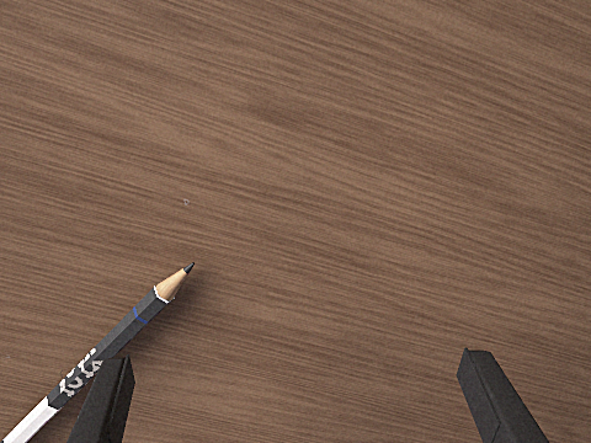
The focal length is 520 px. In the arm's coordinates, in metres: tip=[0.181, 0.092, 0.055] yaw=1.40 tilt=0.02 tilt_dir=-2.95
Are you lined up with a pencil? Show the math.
Pencil: pixel (97, 355)
Spot straight below the gripper: (289, 266)
Gap right in the image ~ -0.068 m
Gap up in the image ~ -0.033 m
Image right, in the arm's axes = (cos(yaw), sin(yaw)) = (cos(1.40), sin(1.40)) = (0.170, 0.985)
Image up, in the arm's axes = (-sin(yaw), cos(yaw)) = (-0.985, 0.170)
Move = gap right * image right + gap up * image up = -0.068 * (0.170, 0.985) + (-0.033) * (-0.985, 0.170) = (0.021, -0.073) m
Goal = tip + move = (0.181, 0.092) + (0.021, -0.073) = (0.202, 0.019) m
Distance to move = sqrt(0.021**2 + (-0.073)**2) = 0.076 m
Lined up (within 0.02 m)? 0.076 >= 0.02, so no
